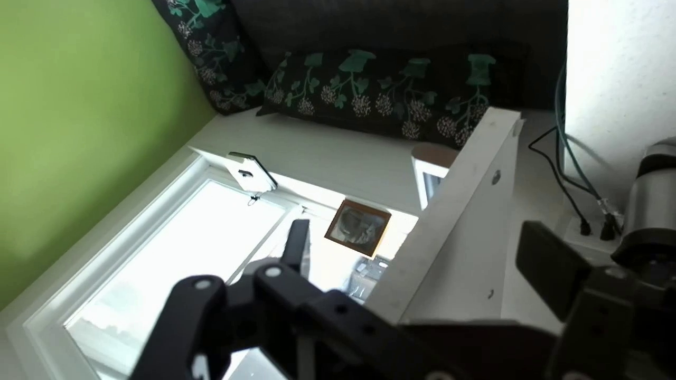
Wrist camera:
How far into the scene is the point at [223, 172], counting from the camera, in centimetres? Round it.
The camera is 172 cm from the point at [223, 172].
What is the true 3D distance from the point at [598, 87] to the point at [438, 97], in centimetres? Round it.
It comes to 56 cm.
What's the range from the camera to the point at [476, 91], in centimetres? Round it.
Depth: 116 cm.
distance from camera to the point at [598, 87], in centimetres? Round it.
Maybe 69 cm.
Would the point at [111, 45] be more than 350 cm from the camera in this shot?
No.
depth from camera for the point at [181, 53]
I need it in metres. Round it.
The camera is 1.76 m from the point at [181, 53].
